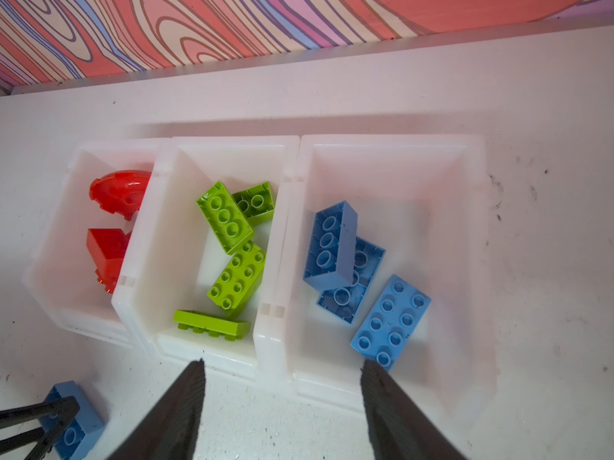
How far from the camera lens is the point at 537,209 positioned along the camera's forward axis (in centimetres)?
23.6

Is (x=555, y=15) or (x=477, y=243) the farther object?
(x=555, y=15)

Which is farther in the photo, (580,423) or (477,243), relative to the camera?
(580,423)

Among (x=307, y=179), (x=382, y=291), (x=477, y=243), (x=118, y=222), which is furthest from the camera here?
(x=118, y=222)

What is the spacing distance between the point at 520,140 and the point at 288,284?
246 millimetres

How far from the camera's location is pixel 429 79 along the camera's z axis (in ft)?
0.952

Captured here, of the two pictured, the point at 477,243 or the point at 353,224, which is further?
the point at 353,224

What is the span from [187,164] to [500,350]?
11.59 inches

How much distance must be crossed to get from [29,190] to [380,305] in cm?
52.0

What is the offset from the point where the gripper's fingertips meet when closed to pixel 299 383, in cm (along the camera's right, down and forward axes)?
(0.5, 5.2, 9.0)

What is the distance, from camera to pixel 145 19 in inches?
13.20

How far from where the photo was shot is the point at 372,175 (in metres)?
0.220

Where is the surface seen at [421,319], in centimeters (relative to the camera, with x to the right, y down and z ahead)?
(9.1, 6.8, 22.2)

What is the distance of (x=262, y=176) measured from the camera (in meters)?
0.249

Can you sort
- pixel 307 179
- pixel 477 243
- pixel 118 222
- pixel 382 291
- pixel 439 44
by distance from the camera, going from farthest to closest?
pixel 439 44 > pixel 118 222 > pixel 382 291 > pixel 307 179 > pixel 477 243

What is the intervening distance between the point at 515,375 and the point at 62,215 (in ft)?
1.346

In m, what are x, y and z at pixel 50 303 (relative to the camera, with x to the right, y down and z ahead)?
(-0.253, 0.068, 0.228)

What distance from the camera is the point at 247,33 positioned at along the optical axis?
0.344 m

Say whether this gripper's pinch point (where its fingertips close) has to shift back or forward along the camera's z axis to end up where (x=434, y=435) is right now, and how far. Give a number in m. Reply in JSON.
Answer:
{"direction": "back", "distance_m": 0.029}

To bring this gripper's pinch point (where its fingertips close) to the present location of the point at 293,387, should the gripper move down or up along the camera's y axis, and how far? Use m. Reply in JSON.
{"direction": "down", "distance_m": 0.057}

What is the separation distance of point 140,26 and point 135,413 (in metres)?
0.461

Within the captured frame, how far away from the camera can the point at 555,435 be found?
0.633ft

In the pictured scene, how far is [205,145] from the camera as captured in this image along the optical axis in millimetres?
215

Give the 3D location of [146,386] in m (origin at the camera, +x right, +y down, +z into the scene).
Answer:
(-0.161, 0.147, 0.242)

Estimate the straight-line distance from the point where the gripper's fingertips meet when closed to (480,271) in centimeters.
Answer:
12.7

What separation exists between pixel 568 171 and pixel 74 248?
0.464 m

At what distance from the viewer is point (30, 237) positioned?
12.81 inches
